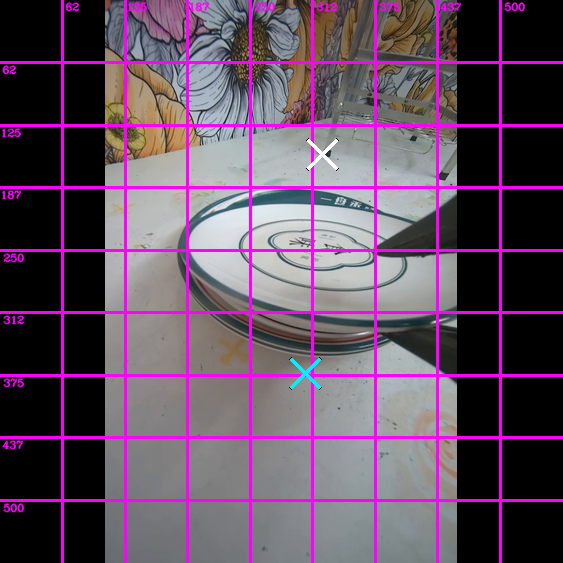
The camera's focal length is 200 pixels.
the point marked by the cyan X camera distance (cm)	13
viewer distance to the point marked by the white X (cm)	43
